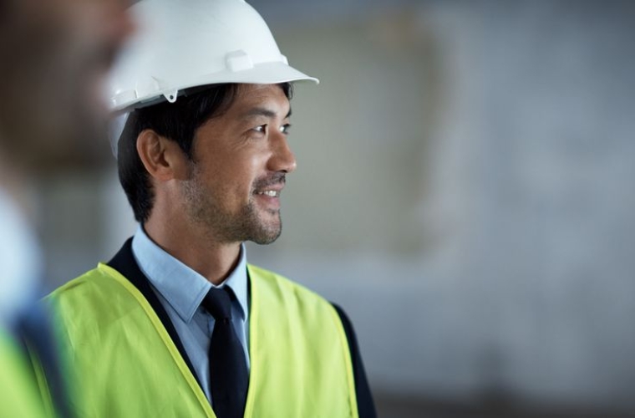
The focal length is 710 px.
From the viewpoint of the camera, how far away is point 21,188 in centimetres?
41

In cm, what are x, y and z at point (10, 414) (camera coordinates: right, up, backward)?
(-18, -12, -43)

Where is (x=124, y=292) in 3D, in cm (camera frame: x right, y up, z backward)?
(-32, -14, -118)

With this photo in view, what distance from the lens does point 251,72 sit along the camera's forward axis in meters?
1.24

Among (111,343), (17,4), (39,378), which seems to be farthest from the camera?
(111,343)

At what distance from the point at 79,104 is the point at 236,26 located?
0.86m

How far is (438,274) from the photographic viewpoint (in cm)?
428

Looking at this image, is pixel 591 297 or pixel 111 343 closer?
pixel 111 343

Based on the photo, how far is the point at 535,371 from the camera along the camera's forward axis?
404 cm

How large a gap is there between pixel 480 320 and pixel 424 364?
457mm

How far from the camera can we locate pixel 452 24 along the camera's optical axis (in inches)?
168

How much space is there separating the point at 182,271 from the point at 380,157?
3361mm

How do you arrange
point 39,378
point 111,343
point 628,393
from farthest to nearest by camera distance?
point 628,393, point 111,343, point 39,378

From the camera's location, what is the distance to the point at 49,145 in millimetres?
405

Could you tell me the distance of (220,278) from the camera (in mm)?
1276

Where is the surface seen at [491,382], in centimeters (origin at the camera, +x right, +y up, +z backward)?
(102, -101, -417)

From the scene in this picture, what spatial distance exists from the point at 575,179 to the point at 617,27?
84 cm

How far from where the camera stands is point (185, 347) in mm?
1168

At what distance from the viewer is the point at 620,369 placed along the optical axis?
151 inches

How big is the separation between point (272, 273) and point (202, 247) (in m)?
0.21

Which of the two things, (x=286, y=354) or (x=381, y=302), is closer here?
(x=286, y=354)

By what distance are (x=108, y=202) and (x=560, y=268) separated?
3.23m
